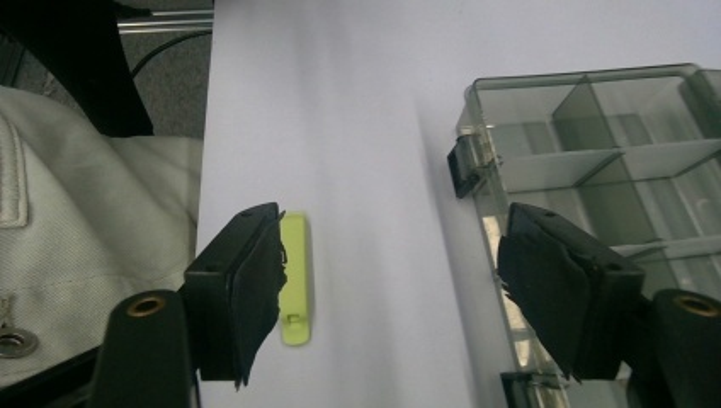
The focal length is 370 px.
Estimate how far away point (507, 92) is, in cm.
20.2
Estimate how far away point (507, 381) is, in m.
0.171
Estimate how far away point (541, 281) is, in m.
0.077
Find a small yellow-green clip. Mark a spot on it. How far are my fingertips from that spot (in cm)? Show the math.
Where the fingertips would meet: pixel (388, 232), depth ~ 11.2 cm
Small yellow-green clip: pixel (293, 293), depth ~ 18.1 cm
Ahead = object depth - fingertip depth = 18.1 - 11.2 = 6.9 cm
Right of the fingertips ~ -4.1 cm
Down from the fingertips ~ 3.5 cm
Straight-line distance = sqrt(ahead**2 + right**2 + down**2) = sqrt(6.9**2 + (-4.1)**2 + 3.5**2) = 8.8 cm
